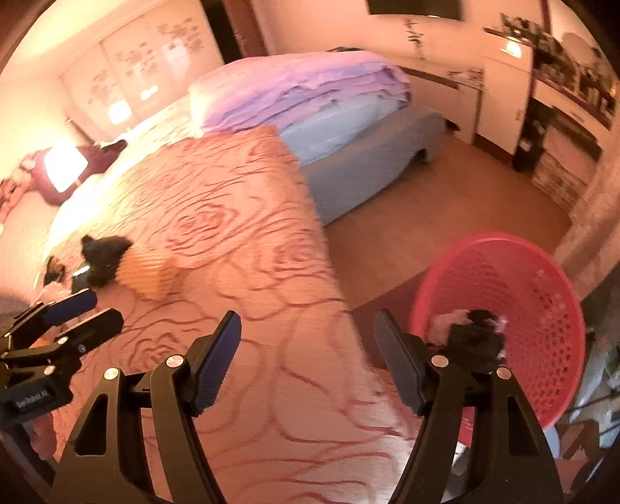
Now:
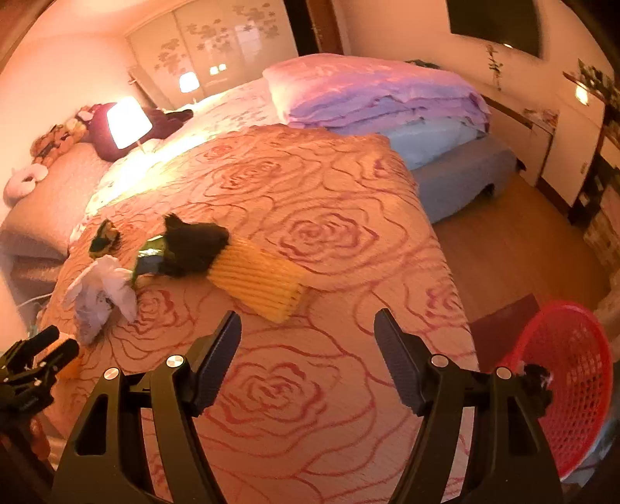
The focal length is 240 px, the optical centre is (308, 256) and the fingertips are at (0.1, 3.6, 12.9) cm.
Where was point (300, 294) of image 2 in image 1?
[174, 276]
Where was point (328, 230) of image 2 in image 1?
[200, 219]
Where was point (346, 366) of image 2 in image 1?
[206, 327]
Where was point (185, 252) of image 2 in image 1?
[99, 263]
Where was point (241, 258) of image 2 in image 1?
[133, 256]
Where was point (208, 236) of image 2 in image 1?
[113, 246]
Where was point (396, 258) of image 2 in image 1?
[251, 227]
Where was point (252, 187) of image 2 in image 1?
[154, 199]
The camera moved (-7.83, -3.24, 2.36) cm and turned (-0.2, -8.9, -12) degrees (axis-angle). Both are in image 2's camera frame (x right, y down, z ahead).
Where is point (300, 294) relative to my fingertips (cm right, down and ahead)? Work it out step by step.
Same point in image 1: (174, 276)
Lens distortion: too large to triangulate
Depth by eye: about 15.8 cm
Right of the camera = (x - centre x) * depth / focal length = (300 - 308) * 15.8 / 240 = -0.5 cm
Down from the camera = (y - centre y) * depth / focal length = (294 - 256) * 15.8 / 240 = 2.5 cm
From the fingertips = (right, down, depth) - fingertips = (-0.5, 2.5, 15.8) - (0.1, 3.6, 12.9) = (-0.6, -1.1, 2.9) cm
Would the fingertips close on that exact spot? no
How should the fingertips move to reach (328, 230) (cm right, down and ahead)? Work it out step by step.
Same point in image 1: (200, 219)
Lens distortion: too large to triangulate
Depth by eye: about 20.7 cm
Right of the camera = (x - centre x) * depth / focal length = (328 - 308) * 20.7 / 240 = 1.7 cm
Down from the camera = (y - centre y) * depth / focal length = (230 - 256) * 20.7 / 240 = -2.2 cm
From the fingertips = (right, down, depth) - fingertips = (1.7, -2.2, 20.7) - (0.1, 3.6, 12.9) = (1.6, -5.8, 7.8) cm
Would the fingertips close on that exact spot? no
